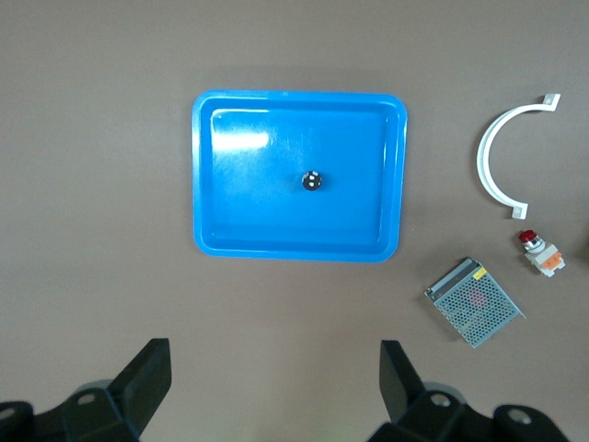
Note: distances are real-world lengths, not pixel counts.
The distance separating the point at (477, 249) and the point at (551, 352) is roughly 0.24 m.
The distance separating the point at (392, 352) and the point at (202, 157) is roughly 0.50 m.
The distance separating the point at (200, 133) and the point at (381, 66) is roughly 0.31 m.
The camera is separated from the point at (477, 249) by 0.61 m.
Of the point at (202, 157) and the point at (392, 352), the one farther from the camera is the point at (202, 157).
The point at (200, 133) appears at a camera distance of 0.57 m.
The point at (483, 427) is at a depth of 0.10 m.
